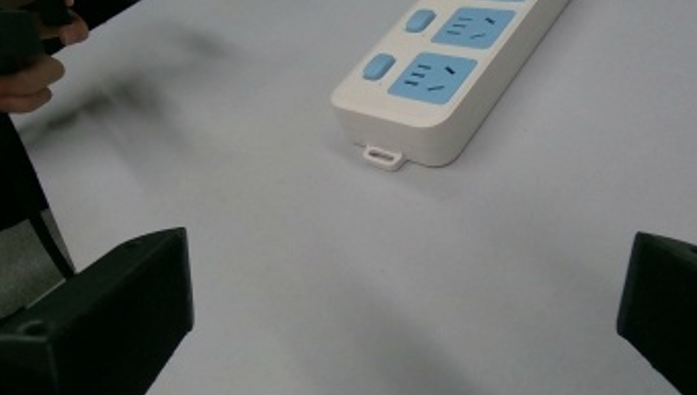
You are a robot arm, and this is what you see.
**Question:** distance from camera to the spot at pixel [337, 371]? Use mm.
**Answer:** 174 mm

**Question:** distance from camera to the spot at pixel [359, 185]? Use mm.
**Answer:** 231 mm

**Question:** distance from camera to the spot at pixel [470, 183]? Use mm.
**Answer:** 209 mm

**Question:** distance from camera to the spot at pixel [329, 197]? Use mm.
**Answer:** 233 mm

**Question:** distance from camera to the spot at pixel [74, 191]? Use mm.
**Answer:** 316 mm

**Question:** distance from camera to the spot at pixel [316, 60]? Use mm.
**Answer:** 320 mm

